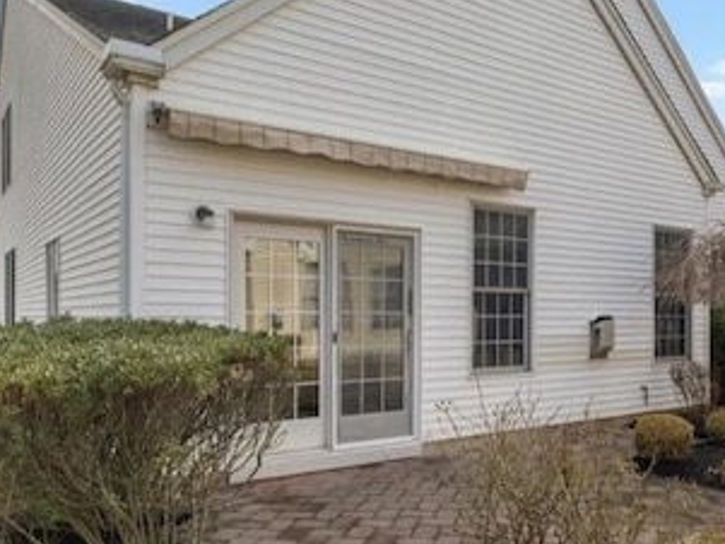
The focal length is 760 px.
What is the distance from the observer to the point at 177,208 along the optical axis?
6.50 metres

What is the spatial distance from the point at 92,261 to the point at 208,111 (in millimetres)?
2074

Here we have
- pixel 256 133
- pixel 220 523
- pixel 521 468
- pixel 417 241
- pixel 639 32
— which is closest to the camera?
pixel 521 468

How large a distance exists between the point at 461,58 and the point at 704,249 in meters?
3.79

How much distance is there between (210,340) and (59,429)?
946 mm

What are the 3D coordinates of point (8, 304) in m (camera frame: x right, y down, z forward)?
(-6.14, 0.53, 14.25)

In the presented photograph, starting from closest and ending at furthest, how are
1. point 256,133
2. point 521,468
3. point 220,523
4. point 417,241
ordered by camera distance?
point 521,468, point 220,523, point 256,133, point 417,241

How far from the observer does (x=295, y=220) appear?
7.08m

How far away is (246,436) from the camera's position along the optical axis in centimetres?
434

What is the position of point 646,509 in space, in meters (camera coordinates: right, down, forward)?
(1.05, 0.87, 2.73)

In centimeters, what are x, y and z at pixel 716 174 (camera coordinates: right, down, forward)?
(561, -155, 1142)

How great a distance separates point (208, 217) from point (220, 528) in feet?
8.23

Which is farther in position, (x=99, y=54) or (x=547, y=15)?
(x=547, y=15)

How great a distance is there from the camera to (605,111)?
31.2 ft

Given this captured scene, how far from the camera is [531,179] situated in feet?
28.5

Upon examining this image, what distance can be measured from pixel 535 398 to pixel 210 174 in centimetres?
445

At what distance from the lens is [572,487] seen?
2.83m

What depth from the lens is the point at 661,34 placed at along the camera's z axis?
12.8 metres

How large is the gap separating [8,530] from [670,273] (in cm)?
770

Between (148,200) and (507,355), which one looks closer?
(148,200)

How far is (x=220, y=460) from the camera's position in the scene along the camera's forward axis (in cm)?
411

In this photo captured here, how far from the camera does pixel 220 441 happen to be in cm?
409

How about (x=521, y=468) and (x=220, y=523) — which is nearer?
(x=521, y=468)
